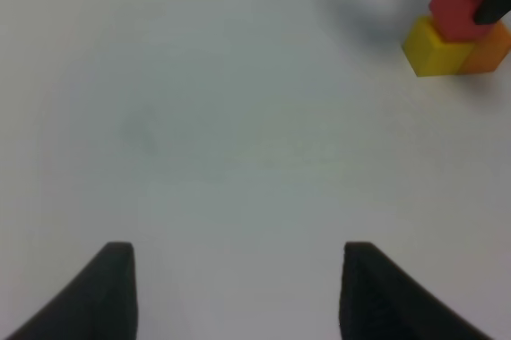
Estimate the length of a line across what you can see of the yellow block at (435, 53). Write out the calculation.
Actual span ≈ 5.0 cm
Edge pixels: (408, 37), (459, 67)
Span in pixels = √((459 − 408)² + (67 − 37)²) = 59 px
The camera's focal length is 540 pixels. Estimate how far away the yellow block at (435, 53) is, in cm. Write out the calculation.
Distance from the camera = focal length × actual span / span in pixels = 540 × 5.0 / 59 = 45.8 cm
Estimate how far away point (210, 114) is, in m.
0.447
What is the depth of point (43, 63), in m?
0.471
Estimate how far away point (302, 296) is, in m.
0.360
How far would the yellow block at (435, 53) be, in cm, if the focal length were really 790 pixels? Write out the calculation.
Distance from the camera = focal length × actual span / span in pixels = 790 × 5.0 / 59 = 66.9 cm
